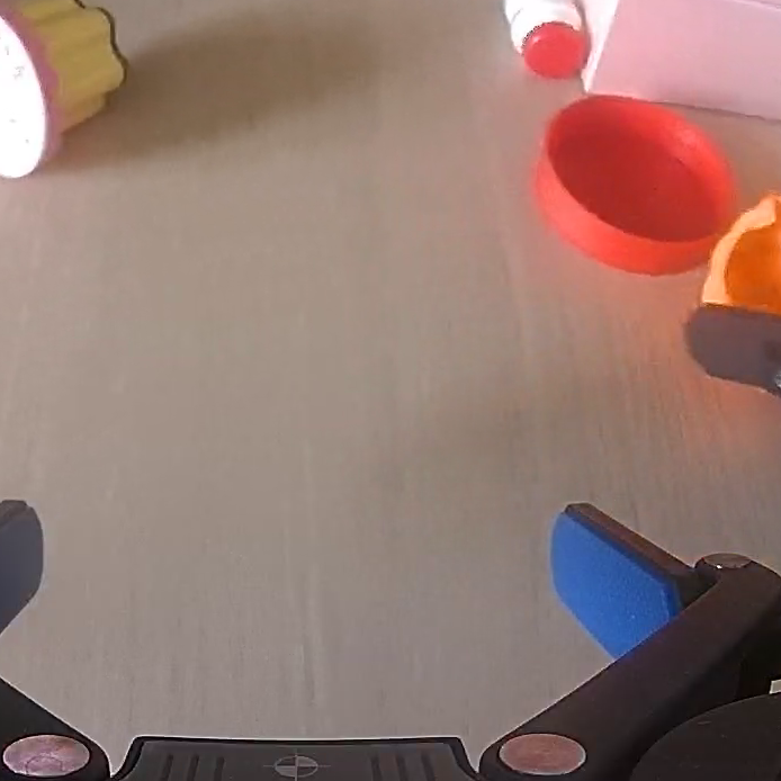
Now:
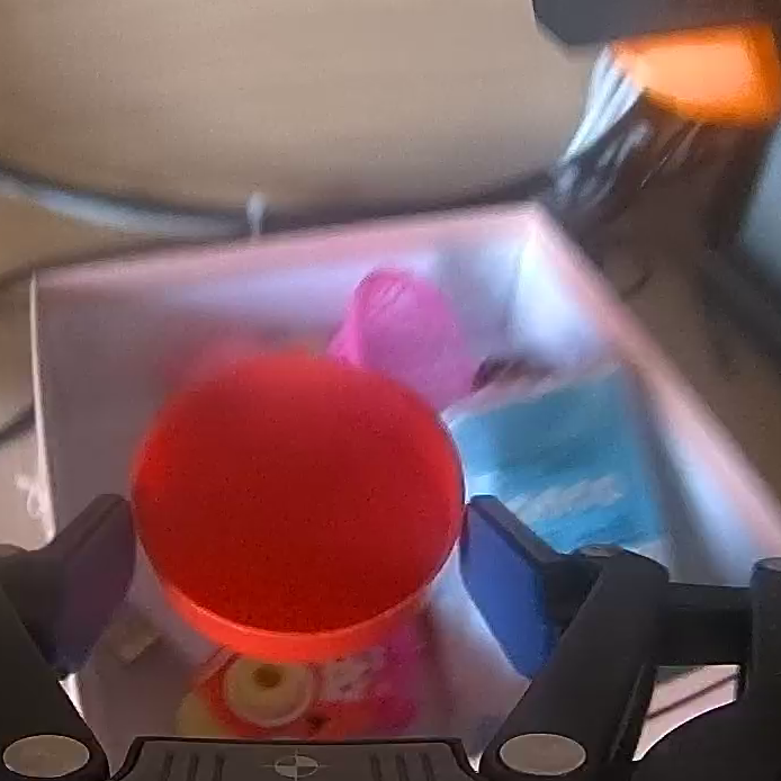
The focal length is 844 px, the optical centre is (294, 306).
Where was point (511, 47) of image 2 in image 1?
out of view
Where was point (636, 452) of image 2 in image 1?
out of view
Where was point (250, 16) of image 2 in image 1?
out of view
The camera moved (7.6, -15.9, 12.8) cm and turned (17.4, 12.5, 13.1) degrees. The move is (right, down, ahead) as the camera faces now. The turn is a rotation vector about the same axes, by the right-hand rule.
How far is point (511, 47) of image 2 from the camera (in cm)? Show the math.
In image 1: out of view, so can't triangulate
Depth ≈ 37.7 cm
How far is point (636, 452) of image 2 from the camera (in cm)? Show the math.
In image 1: out of view, so can't triangulate
Depth ≈ 22.9 cm
